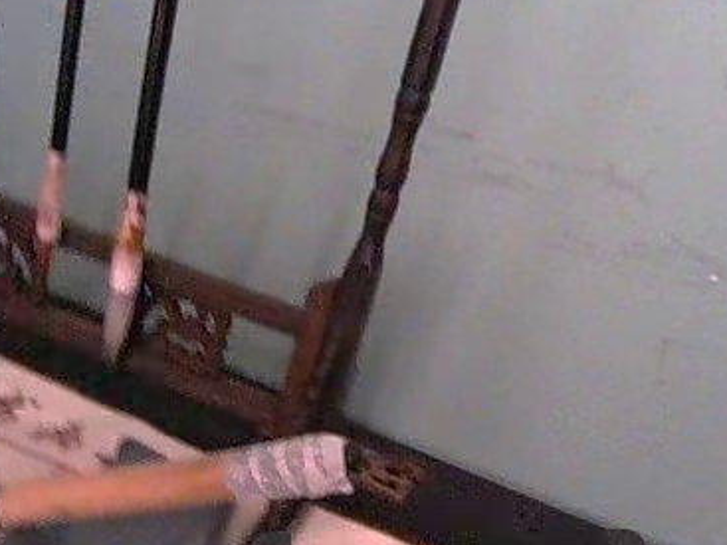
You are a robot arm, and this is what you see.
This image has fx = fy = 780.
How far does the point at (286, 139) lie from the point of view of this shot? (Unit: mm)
443 mm or so.

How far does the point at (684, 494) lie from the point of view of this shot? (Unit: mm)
406 mm or so.

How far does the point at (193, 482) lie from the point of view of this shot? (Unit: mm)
208 mm or so.

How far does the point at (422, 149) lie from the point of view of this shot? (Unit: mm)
414 mm or so.

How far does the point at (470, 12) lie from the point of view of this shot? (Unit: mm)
388 mm or so.

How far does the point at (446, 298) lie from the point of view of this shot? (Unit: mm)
430 mm or so.

